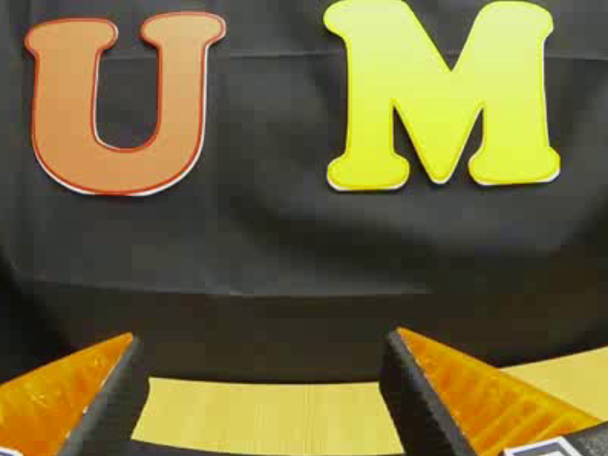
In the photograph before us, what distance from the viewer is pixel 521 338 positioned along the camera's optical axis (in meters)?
0.694

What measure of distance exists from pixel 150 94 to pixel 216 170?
15.5cm

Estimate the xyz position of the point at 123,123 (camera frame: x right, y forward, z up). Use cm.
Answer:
(-25.2, 63.2, 16.0)

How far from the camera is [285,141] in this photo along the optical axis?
0.630 meters

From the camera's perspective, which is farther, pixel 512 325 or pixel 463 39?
pixel 512 325

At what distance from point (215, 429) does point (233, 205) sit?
326mm

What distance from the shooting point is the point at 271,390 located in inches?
25.53

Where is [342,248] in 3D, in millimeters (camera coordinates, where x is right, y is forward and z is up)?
(50, 641, -32)

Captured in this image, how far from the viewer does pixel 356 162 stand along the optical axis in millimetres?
626

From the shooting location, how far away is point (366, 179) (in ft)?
2.061

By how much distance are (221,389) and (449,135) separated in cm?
49.8

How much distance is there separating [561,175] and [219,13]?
1.819ft

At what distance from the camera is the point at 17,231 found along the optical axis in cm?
64.3

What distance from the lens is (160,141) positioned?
2.079 feet

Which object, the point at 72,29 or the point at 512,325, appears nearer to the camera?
the point at 72,29

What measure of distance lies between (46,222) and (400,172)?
19.91 inches

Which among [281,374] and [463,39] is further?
[281,374]

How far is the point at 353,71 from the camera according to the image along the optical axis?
0.607 metres

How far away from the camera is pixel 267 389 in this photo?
2.139ft

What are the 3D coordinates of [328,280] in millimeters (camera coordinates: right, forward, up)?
(33, 647, -80)

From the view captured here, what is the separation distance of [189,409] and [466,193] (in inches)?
18.99
